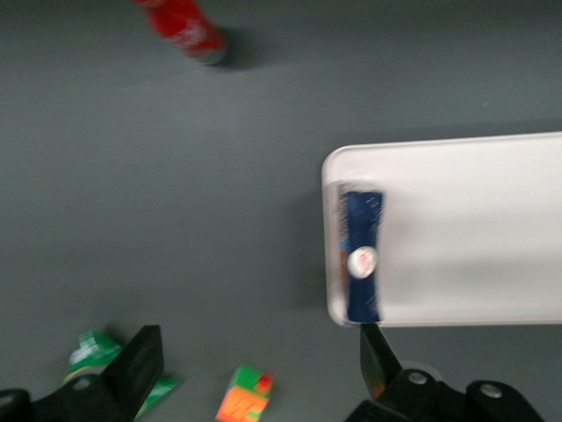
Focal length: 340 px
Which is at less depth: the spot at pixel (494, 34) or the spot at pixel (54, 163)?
The spot at pixel (494, 34)
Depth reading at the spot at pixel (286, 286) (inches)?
19.0 in
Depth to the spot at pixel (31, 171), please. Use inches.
18.3 in
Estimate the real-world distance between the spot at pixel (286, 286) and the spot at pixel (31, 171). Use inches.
15.2 in
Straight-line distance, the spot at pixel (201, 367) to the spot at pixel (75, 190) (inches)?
12.5 in
